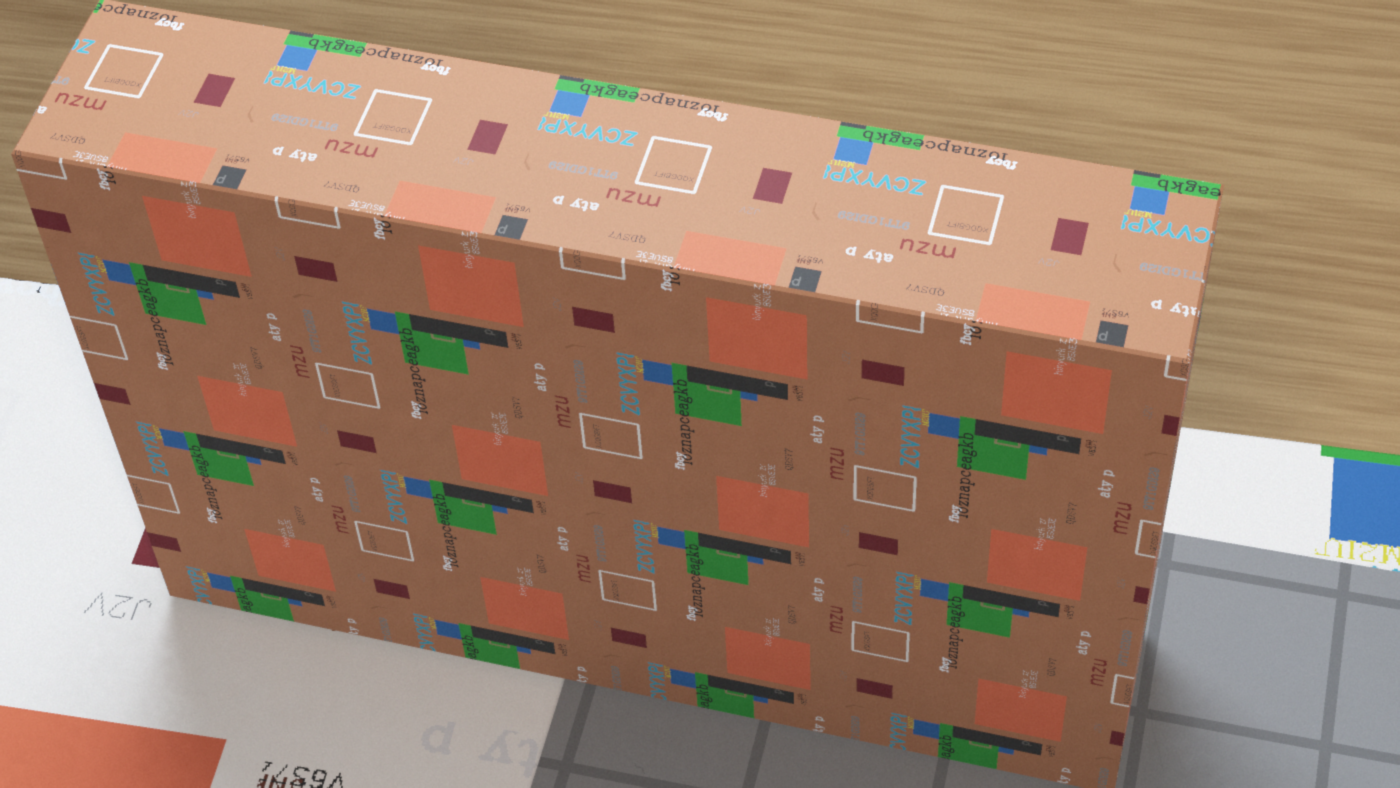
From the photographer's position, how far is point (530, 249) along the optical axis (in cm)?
61.7

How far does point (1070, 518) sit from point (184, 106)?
0.240m

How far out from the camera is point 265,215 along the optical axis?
633 millimetres

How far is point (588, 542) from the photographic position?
27.97 inches

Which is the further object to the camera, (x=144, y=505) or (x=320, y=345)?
(x=144, y=505)

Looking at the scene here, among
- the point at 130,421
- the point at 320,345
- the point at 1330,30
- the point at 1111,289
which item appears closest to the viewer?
the point at 1111,289

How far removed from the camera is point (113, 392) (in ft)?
2.341

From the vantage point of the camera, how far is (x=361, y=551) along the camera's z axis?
745mm

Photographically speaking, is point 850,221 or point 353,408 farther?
point 353,408

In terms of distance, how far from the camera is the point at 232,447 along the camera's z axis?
2.361ft

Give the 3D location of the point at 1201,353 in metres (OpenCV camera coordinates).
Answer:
(0.325, -0.026, 1.708)

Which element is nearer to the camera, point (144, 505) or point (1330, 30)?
point (144, 505)

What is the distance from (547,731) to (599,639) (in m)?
0.035

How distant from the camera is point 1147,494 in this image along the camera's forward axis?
0.629 metres

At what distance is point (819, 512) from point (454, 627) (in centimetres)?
14.4

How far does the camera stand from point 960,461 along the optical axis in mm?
638

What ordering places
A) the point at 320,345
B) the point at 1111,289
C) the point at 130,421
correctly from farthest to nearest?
1. the point at 130,421
2. the point at 320,345
3. the point at 1111,289

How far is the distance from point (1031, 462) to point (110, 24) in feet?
0.840

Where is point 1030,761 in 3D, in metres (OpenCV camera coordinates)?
(0.093, 0.103, 0.740)

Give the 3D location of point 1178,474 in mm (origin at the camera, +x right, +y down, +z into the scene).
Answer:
(147, 25, 810)

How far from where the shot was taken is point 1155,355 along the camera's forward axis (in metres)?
0.589

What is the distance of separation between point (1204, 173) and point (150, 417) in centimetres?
120.3

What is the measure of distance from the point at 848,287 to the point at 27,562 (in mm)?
323
